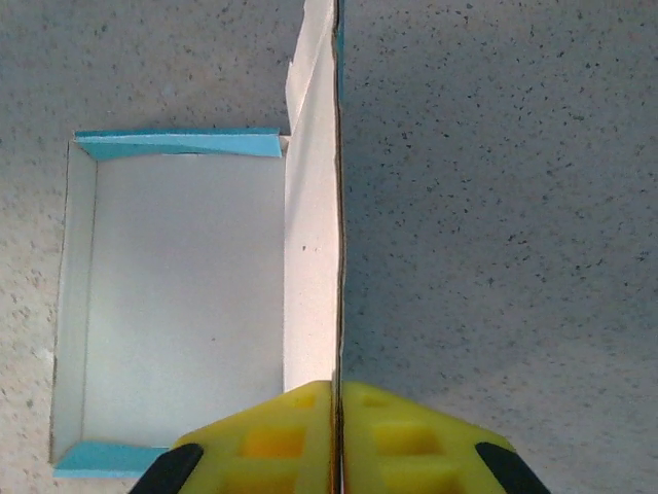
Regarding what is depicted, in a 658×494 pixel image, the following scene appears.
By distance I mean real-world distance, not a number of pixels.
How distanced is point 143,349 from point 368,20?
0.884ft

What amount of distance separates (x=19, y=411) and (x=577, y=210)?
1.269ft

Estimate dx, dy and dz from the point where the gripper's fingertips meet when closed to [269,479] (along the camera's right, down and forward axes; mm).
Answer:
(-10, -2, -35)

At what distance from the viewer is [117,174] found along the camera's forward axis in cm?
26.9

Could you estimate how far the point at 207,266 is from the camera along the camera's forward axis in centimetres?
26.3

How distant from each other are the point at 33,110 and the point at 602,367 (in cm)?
41.7

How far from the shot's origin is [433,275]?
0.863ft

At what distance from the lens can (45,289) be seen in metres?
0.262

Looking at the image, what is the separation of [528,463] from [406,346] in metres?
0.106

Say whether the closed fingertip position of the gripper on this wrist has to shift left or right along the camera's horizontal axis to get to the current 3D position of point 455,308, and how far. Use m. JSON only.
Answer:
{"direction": "right", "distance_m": 0.080}

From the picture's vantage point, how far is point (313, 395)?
81 mm

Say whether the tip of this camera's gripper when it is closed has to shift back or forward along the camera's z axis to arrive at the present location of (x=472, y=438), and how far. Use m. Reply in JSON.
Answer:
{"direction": "back", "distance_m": 0.030}

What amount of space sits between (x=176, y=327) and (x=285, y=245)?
88mm

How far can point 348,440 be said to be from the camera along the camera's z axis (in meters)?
0.066

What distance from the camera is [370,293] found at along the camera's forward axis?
262mm

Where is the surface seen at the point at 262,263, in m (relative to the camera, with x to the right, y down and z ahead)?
(-0.044, 0.008, 0.263)

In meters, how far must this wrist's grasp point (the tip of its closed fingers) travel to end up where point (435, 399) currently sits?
0.185

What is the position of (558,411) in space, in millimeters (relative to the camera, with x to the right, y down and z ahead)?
(146, 102, 255)

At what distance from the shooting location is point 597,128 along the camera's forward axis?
273mm

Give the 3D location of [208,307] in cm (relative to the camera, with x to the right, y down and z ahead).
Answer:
(-7.9, 3.6, 26.1)

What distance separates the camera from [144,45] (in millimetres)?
278

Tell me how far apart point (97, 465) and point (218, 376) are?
88 millimetres
